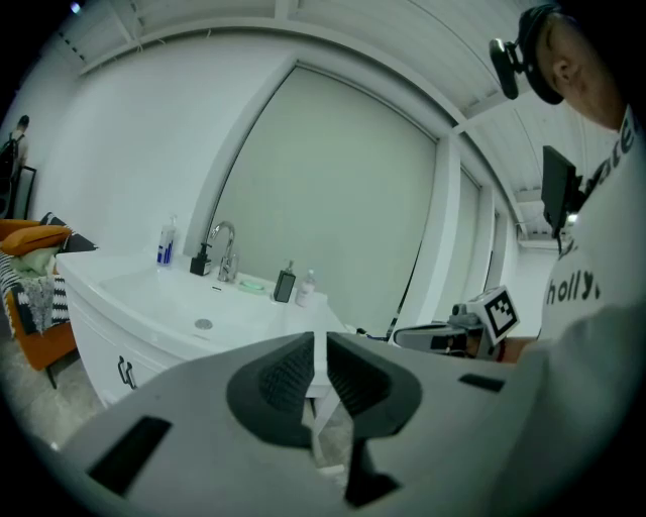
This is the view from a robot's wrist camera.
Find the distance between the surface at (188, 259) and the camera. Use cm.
61.3 cm

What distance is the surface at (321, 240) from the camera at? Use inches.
38.8 in

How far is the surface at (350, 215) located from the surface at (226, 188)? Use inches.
32.4 in

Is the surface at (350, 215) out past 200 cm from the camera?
Nope

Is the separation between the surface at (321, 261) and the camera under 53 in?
Yep

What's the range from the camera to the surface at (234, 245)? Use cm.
85.0 cm

